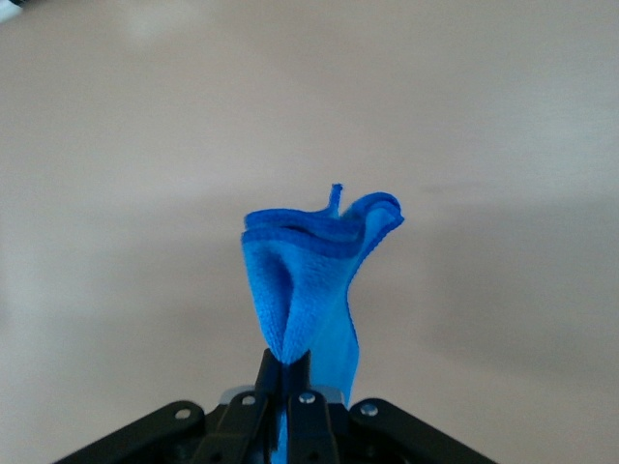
Q: Can the camera see the towel right now? (yes/no)
A: Yes
Q: What distance separates the spot at pixel (164, 223) from the spot at pixel (99, 160)? Measure in centimeters.
A: They're about 14.7cm apart.
Q: Of the spot at pixel (317, 396) and the spot at pixel (16, 270), which sits deeper in the scene?
A: The spot at pixel (16, 270), it's more distant.
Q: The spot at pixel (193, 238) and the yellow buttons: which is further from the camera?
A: I'd need a view that shows the yellow buttons, and this one doesn't.
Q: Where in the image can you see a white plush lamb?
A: I don't see any white plush lamb in this image.
